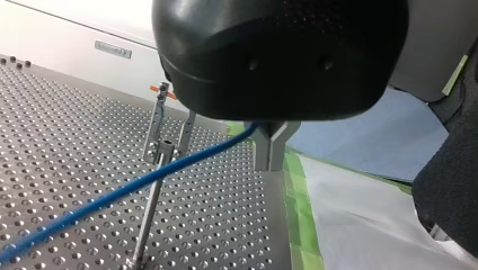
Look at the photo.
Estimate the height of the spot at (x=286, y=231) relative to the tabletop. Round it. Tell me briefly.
It's 0 centimeters up.
